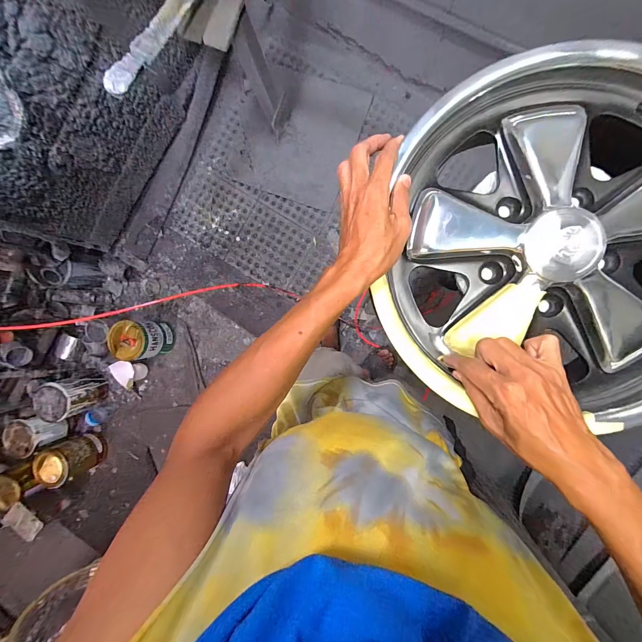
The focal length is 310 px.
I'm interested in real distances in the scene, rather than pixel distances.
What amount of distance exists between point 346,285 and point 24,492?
1.815 meters

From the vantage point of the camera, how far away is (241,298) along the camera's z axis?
1333 millimetres

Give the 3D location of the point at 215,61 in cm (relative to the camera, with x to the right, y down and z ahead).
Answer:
(-41.3, -101.7, 121.7)

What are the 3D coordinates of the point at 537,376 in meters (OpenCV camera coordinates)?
(0.201, 0.052, 0.289)

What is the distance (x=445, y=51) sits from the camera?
1.016 meters

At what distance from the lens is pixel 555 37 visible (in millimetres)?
826

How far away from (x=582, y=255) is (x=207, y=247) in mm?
1292

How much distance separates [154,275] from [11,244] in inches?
18.04

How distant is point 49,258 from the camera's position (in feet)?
3.816

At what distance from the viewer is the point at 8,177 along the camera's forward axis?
0.839 metres

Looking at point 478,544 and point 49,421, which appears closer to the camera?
point 478,544

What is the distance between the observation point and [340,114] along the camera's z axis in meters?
1.222

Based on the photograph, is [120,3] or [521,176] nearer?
[521,176]

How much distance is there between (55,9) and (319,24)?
84.7cm

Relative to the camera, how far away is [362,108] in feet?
4.034

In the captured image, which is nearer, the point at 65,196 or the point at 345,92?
the point at 65,196

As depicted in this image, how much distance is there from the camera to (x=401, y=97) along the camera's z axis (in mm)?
1237

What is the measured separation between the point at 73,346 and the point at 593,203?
1792 mm

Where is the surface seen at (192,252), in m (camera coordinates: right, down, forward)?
(-0.560, -0.297, 1.354)

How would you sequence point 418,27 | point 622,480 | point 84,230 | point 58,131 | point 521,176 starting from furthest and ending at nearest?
1. point 84,230
2. point 418,27
3. point 58,131
4. point 521,176
5. point 622,480

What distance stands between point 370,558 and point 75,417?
1615 mm

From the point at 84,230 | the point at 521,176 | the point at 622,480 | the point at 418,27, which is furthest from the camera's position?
the point at 84,230

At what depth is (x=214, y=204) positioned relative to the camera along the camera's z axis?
4.343 feet
